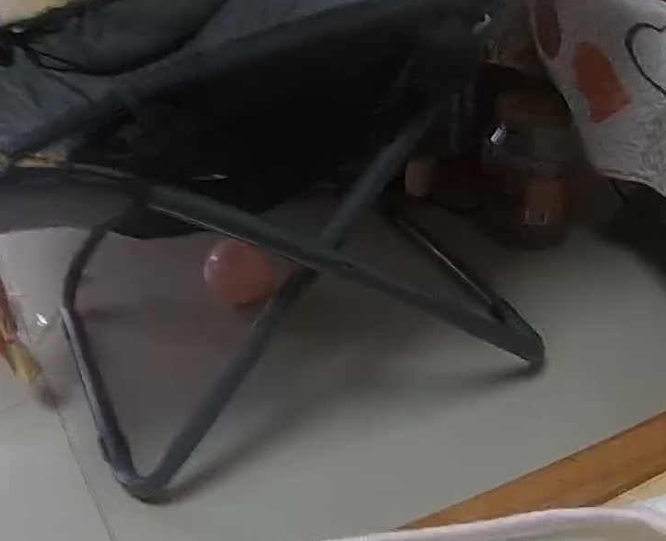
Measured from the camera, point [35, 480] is seventy-nine centimetres away.
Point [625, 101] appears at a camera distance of eighty-eight centimetres.
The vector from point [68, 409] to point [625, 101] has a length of eighty-eight centimetres.
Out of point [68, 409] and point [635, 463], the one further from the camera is point [68, 409].
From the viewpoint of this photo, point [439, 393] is eighty-eight centimetres away.
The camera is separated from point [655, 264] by one hundred nine centimetres.
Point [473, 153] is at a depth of one hundred fifteen centimetres.
